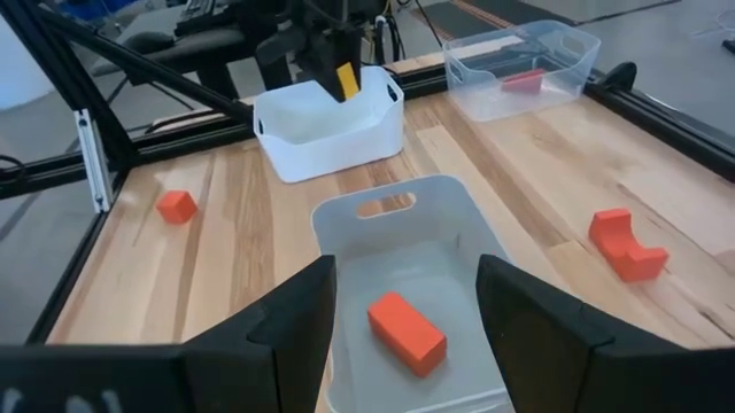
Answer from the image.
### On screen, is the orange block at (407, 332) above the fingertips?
no

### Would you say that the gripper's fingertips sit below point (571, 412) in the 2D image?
no

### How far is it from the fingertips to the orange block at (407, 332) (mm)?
approx 188 mm

